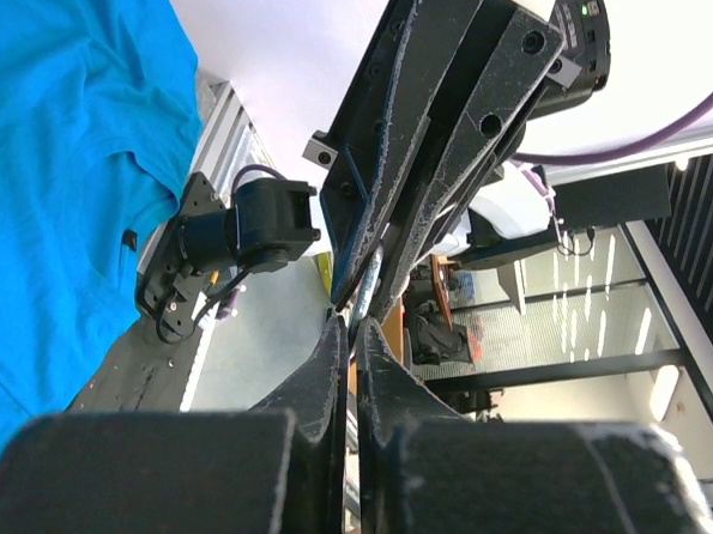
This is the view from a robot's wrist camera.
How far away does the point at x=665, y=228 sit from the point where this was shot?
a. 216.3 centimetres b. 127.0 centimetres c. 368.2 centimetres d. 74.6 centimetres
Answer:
c
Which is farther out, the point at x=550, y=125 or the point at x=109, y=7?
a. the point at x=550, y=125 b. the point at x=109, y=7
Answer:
a
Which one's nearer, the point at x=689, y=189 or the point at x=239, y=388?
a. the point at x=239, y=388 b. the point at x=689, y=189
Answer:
a
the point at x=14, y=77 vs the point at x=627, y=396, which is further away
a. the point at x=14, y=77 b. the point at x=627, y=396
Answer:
b
